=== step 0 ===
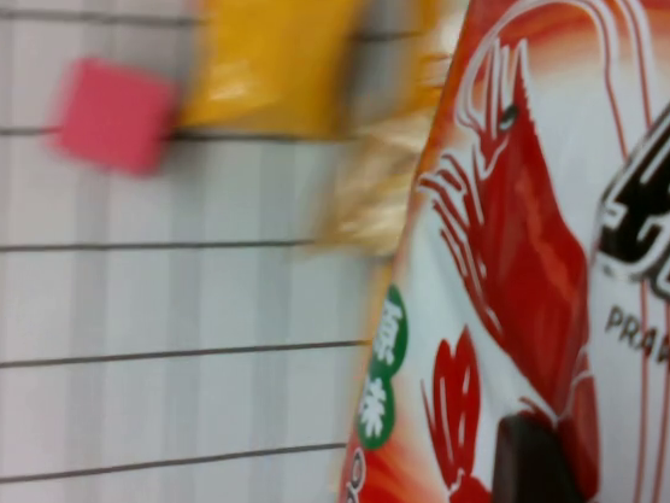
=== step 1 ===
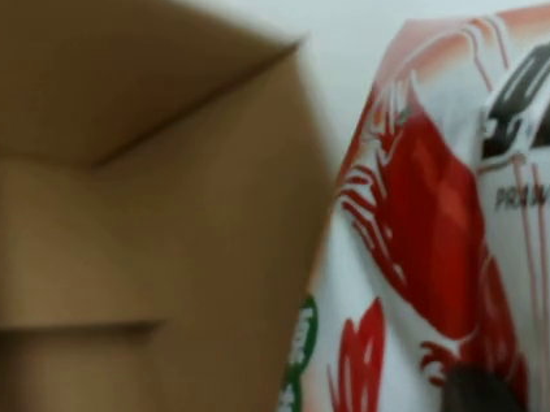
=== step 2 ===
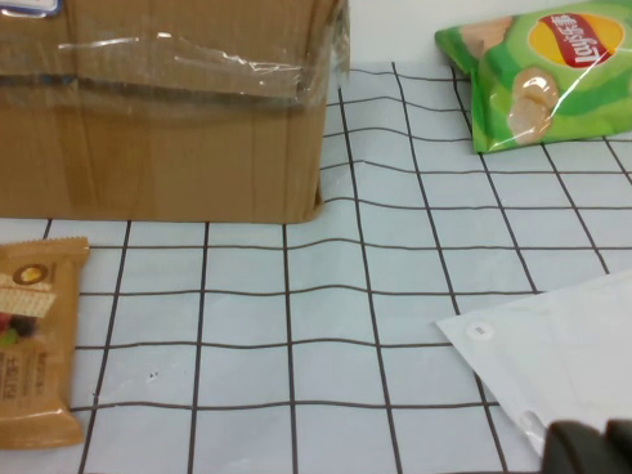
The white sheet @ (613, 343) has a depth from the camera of 44.9 centimeters.
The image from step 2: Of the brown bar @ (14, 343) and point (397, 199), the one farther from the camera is point (397, 199).
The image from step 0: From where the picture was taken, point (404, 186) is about 35.4 centimeters away.
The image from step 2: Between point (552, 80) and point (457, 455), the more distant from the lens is point (552, 80).
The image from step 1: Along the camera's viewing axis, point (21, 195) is 38.2 centimeters out.
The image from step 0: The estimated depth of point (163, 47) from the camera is 33.6 centimeters.
